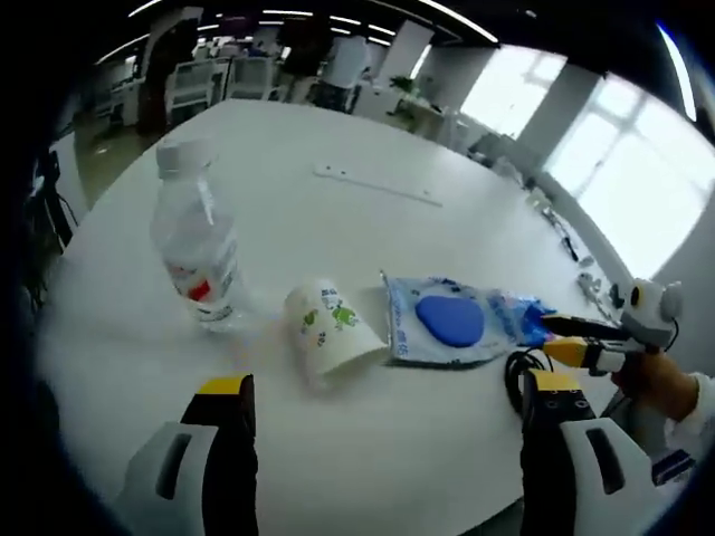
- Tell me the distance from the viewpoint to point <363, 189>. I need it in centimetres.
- 43.4 cm.
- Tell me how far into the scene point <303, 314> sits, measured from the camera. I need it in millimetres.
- 174 mm.
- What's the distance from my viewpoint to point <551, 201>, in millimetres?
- 1975 mm.
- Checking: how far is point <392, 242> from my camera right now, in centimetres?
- 36.0 cm.
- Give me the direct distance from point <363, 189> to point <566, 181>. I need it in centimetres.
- 258.2 cm.
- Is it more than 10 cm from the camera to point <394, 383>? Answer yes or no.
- Yes.
